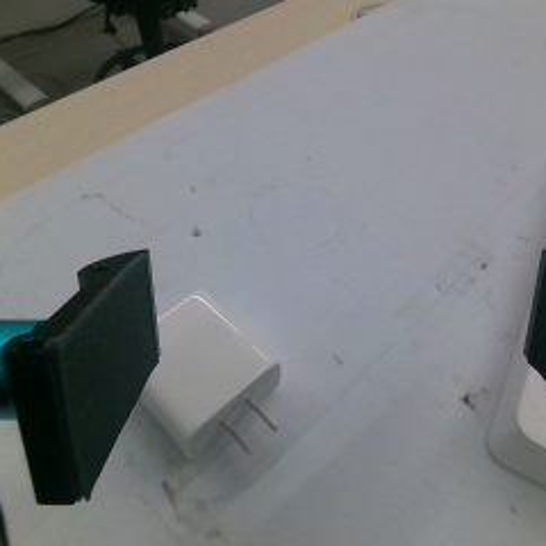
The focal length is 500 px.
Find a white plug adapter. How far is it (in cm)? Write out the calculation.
Location: (212, 378)
Endpoints: (165, 427), (248, 343)
Span in pixels = sqrt((248 - 165)^2 + (427 - 343)^2) = 118 px
Physical span ≈ 4.3 cm
Depth = focal length * physical span / span in pixels = 500 * 4.3 / 118 = 18.2 cm
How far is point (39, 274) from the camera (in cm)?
24.1
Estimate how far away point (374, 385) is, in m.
0.213
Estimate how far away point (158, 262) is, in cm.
24.8
